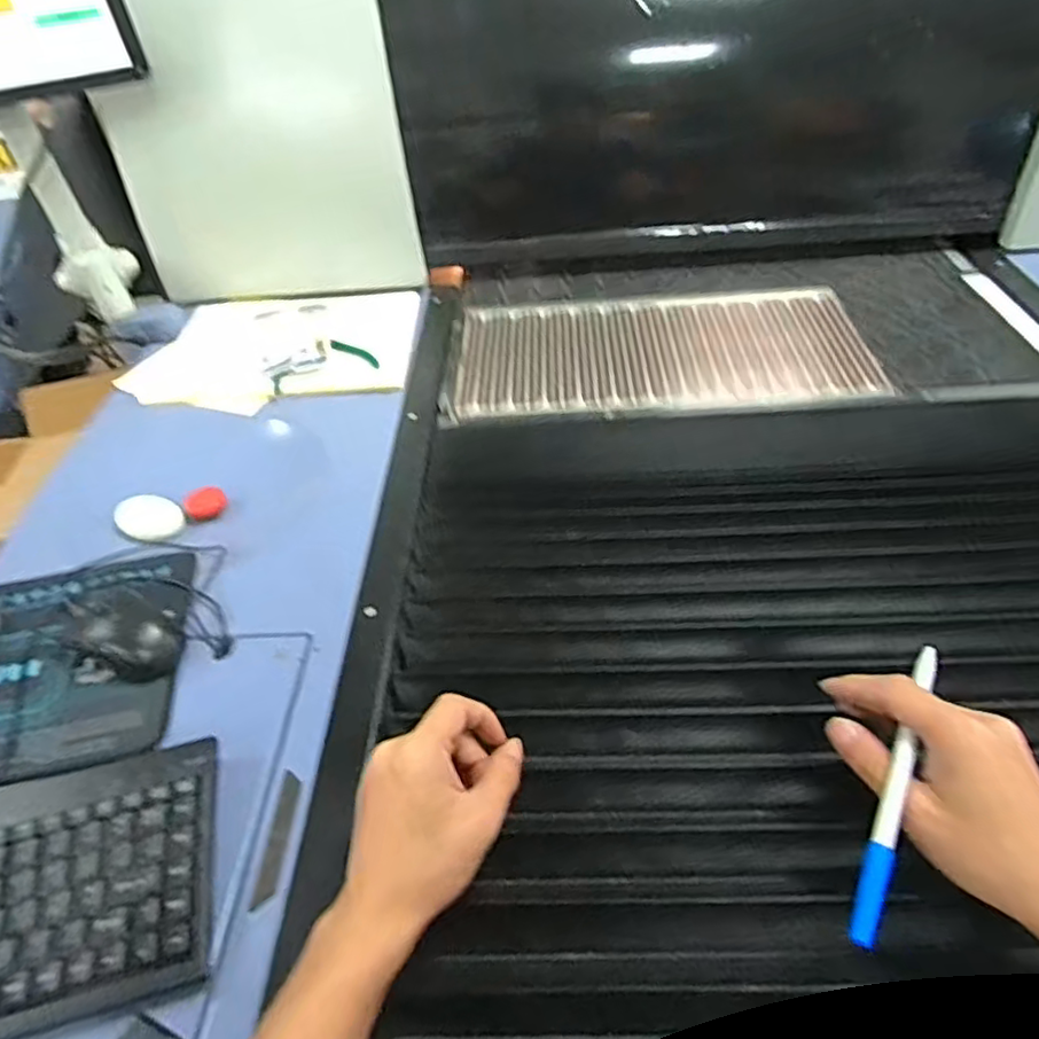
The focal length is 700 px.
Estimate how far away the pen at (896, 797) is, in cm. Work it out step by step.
Edge pixels: (932, 646), (858, 947)
Physical size parallel to the image plane ≈ 16.4 cm
Apparent size = √((932 - 858)² + (947 - 646)²) = 310 px
Depth = focal length · physical size / apparent size = 700 · 16.4 / 310 = 37.0 cm
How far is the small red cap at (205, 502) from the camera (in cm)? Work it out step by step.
Edge pixels: (182, 504), (228, 504)
Physical size parallel to the image plane ≈ 4.7 cm
Apparent size = 228 - 182 = 46 px
Depth = focal length · physical size / apparent size = 700 · 4.7 / 46 = 71.5 cm
